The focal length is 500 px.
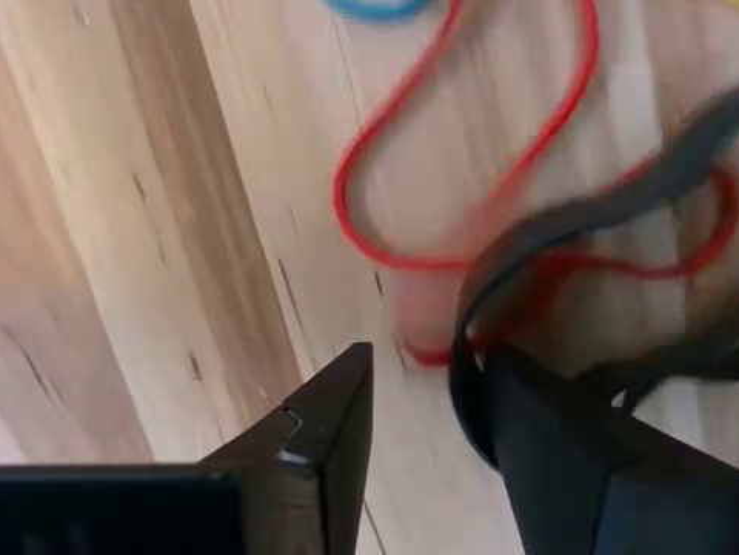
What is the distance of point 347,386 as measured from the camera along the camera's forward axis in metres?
0.082

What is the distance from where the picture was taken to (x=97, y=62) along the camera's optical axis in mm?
103

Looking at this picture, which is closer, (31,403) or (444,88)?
(444,88)

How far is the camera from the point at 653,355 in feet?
0.335

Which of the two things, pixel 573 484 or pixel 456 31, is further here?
pixel 456 31

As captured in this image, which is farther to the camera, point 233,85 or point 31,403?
point 31,403

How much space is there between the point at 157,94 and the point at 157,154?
0.039 feet

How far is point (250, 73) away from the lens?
0.326ft

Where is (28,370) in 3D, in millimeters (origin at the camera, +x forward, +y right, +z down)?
(122, -81, 22)

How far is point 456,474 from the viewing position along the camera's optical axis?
4.48 inches

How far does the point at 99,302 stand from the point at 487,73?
3.85 inches

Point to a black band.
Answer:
(490, 285)

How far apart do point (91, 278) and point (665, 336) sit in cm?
12.6

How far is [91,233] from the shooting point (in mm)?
112

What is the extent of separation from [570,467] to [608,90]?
0.227 feet

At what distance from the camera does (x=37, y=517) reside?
36mm

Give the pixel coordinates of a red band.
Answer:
(427, 355)

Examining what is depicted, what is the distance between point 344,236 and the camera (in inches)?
4.15

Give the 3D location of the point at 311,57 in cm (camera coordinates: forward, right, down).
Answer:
(9.7, -1.1, -4.3)
